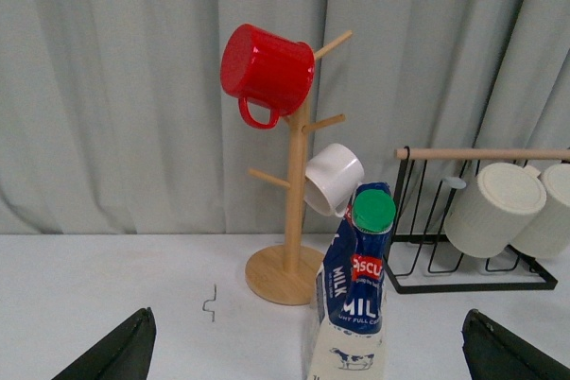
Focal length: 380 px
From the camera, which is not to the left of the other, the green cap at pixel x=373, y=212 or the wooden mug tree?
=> the green cap
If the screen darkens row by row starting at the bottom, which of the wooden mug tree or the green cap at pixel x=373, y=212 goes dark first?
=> the wooden mug tree
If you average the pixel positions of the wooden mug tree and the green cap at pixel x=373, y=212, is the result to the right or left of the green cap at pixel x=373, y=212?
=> left
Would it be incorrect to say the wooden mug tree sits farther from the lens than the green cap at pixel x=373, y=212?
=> no
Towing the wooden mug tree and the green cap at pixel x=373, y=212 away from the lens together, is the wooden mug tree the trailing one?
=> no
